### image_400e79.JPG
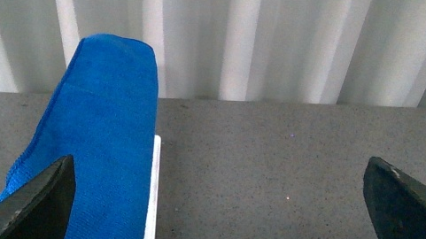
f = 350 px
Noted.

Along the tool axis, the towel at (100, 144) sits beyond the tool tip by 0.176 metres.
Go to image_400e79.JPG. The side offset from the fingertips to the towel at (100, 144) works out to 0.084 metres to the left.
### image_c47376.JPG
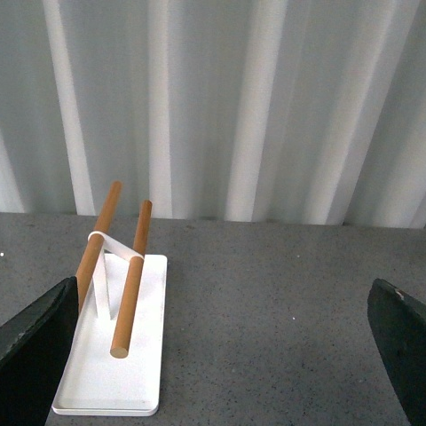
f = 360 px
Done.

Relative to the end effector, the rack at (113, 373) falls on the left.
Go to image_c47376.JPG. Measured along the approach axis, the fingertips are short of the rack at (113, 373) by 0.176 metres.
